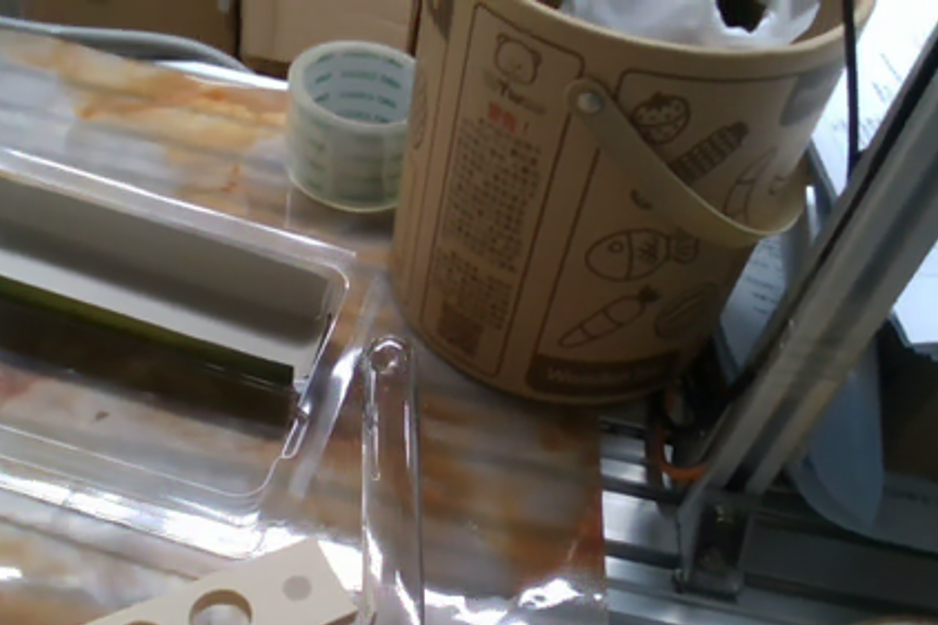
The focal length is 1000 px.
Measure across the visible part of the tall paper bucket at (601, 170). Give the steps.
True size ≈ 20.1 cm
Opposite edges: (401, 201), (801, 201)
Apparent size = 801 - 401 = 400 px
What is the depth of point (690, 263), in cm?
47.7
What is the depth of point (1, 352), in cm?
51.7
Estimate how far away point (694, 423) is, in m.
0.514
